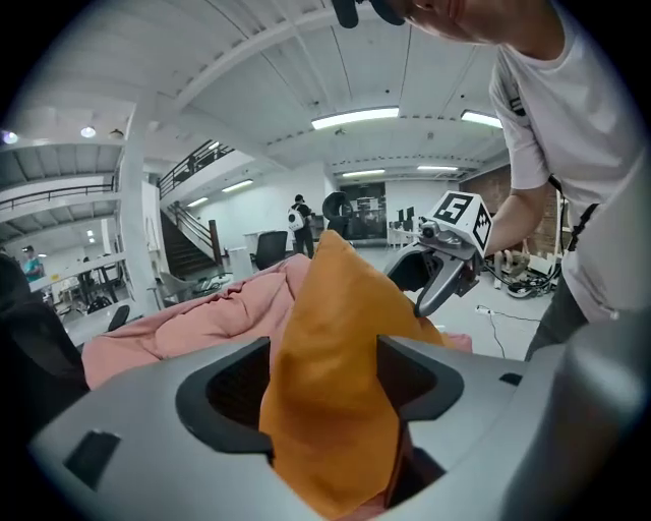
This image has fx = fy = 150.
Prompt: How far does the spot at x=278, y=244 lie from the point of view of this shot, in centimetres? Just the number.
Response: 193.8

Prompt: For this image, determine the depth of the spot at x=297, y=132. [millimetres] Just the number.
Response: 2487

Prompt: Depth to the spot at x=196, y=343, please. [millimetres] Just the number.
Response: 203

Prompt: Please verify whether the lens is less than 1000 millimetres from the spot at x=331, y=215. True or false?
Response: True.

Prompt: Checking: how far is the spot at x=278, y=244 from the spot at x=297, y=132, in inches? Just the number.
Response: 93.9

